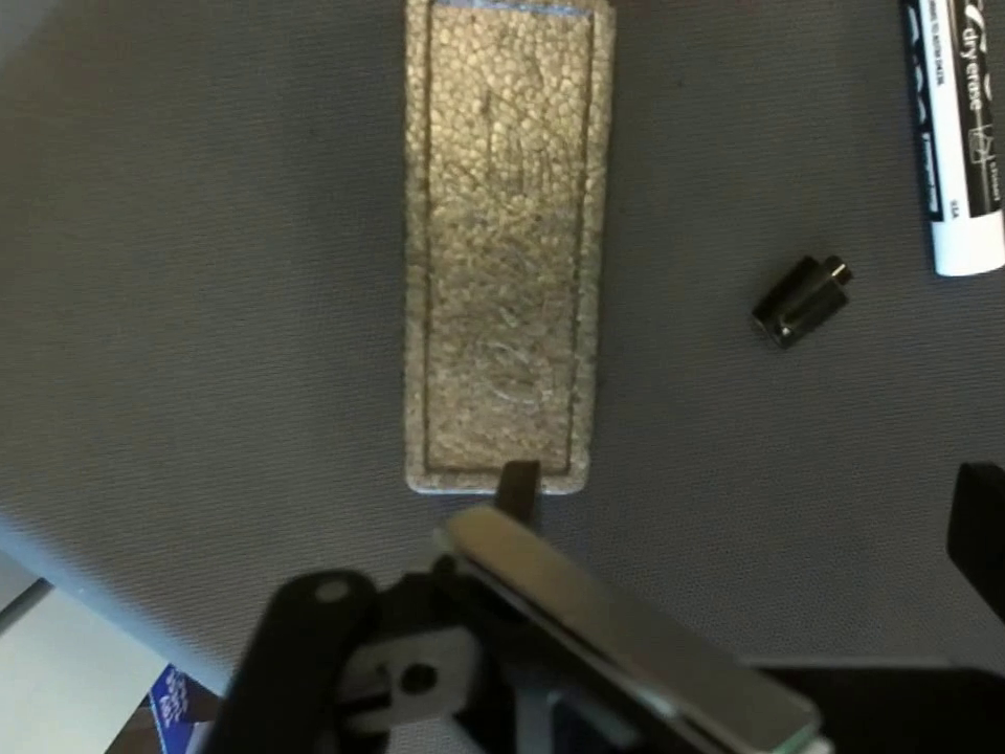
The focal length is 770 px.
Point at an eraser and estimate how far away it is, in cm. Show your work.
Position in the image: (500, 241)
Edge pixels: (406, 247), (601, 247)
Apparent size = 601 - 406 = 195 px
Real size ≈ 5.0 cm
Depth = focal length × real size / apparent size = 770 × 5.0 / 195 = 19.7 cm
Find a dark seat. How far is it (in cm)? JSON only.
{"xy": [194, 315], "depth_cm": 22.2}
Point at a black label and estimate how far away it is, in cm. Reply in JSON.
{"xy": [980, 117], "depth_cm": 21.2}
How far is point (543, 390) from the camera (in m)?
0.207
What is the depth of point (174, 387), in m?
0.227
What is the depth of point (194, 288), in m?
0.220
